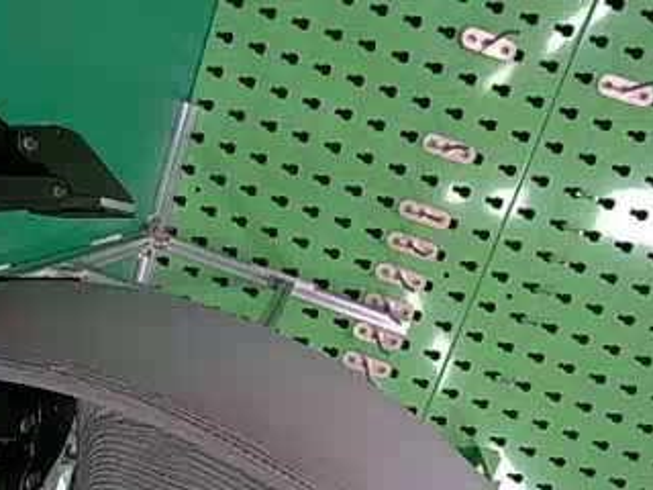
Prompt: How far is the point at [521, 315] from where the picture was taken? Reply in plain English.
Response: The point at [521, 315] is at a depth of 691 mm.

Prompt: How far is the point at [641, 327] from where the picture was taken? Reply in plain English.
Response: The point at [641, 327] is at a depth of 668 mm.

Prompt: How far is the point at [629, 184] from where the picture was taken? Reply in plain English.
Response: The point at [629, 184] is at a depth of 638 mm.

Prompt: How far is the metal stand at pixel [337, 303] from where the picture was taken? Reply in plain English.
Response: The metal stand at pixel [337, 303] is at a depth of 661 mm.

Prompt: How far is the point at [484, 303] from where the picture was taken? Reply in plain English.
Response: The point at [484, 303] is at a depth of 692 mm.

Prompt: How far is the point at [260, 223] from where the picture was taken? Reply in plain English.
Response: The point at [260, 223] is at a depth of 666 mm.

